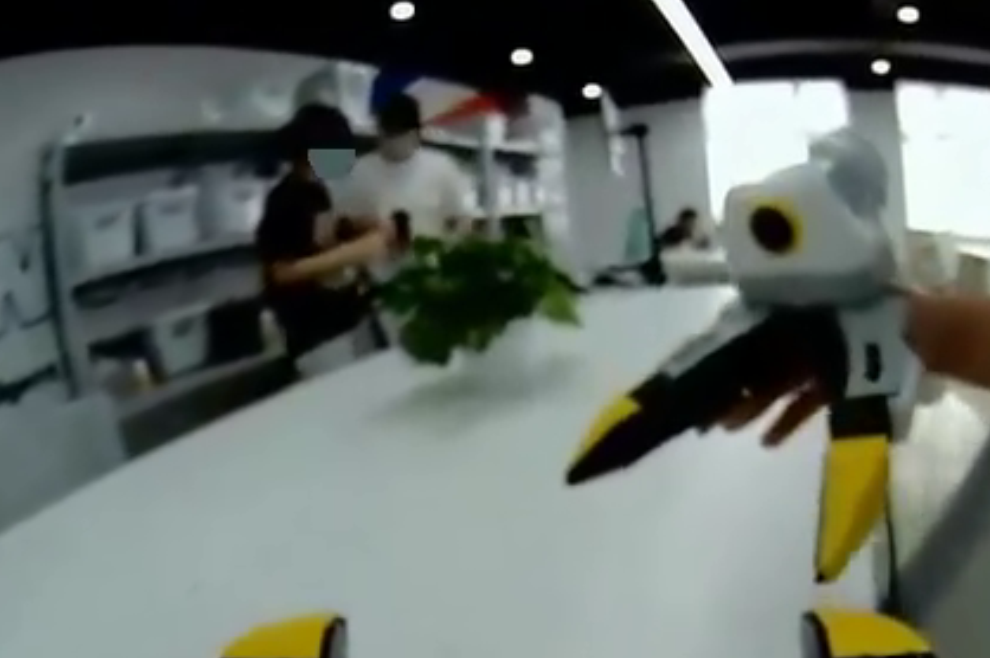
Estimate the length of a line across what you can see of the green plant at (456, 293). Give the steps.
Actual size ≈ 29.0 cm
Opposite edges: (393, 313), (549, 265)
Apparent size = √((549 − 393)² + (313 − 265)²) = 163 px
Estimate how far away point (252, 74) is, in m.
2.091
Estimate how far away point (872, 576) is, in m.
0.334
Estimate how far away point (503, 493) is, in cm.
55.6
